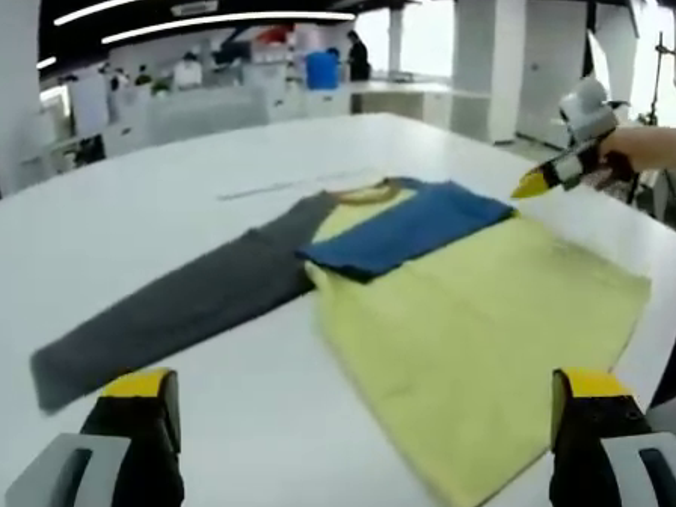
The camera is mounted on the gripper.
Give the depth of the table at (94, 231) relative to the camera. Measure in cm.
approx. 41.7 centimetres

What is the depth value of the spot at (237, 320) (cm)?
approx. 26.8 centimetres

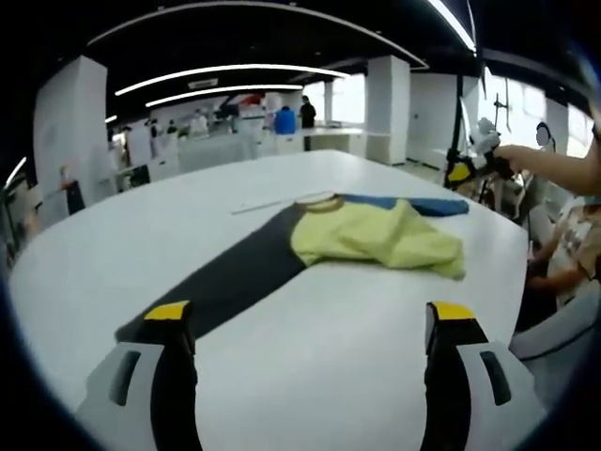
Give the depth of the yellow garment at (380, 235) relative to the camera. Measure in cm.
approx. 32.0 centimetres

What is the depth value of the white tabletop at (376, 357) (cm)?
approx. 17.2 centimetres

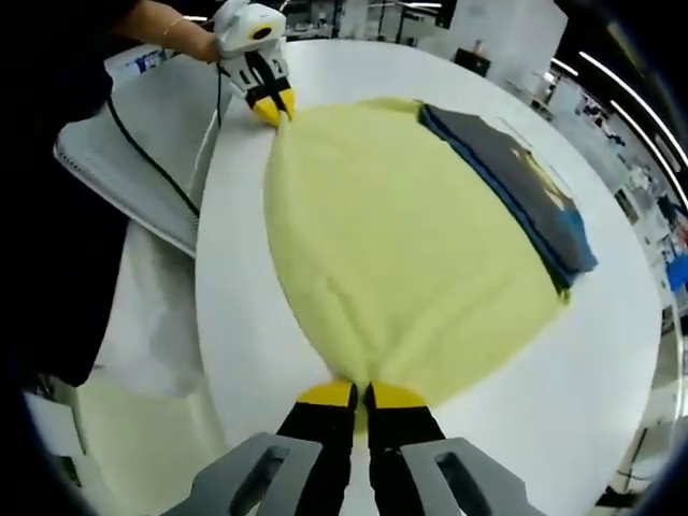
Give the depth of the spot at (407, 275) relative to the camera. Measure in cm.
approx. 14.7 centimetres

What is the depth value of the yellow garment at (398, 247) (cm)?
approx. 15.6 centimetres

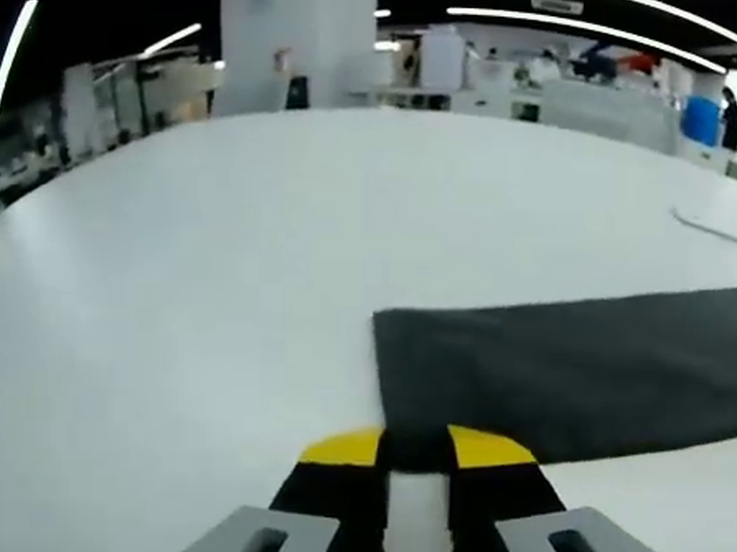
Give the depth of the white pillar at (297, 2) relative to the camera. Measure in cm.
approx. 197.0 centimetres

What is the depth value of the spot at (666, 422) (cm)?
approx. 10.4 centimetres

